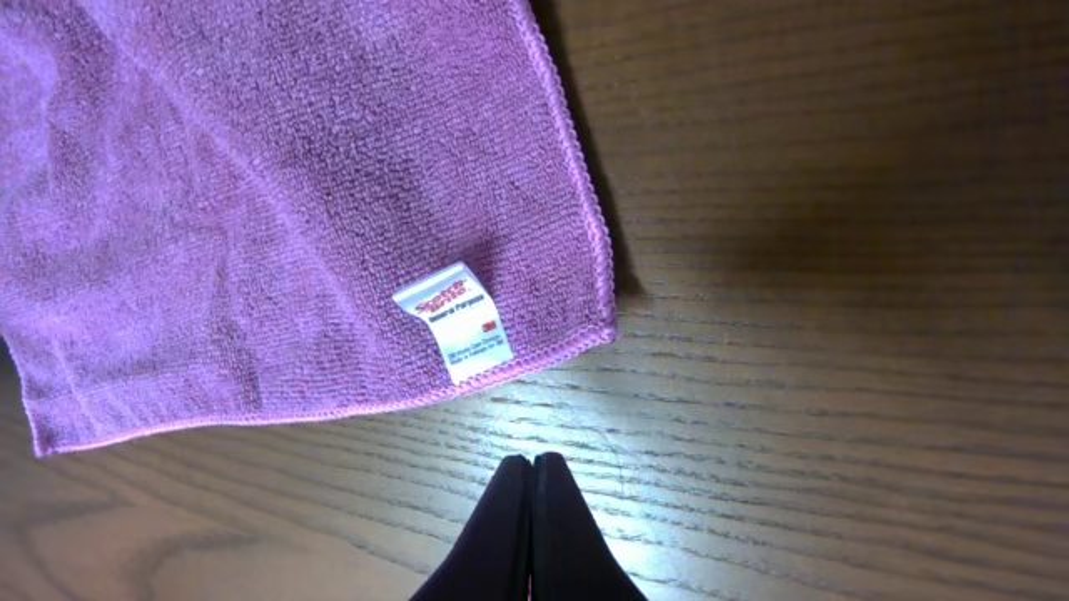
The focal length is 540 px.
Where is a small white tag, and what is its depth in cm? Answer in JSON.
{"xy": [446, 299], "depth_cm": 14.7}
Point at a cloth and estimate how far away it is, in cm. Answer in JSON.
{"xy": [273, 152], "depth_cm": 15.1}
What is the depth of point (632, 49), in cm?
13.2
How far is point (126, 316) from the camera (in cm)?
21.5
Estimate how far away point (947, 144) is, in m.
0.11
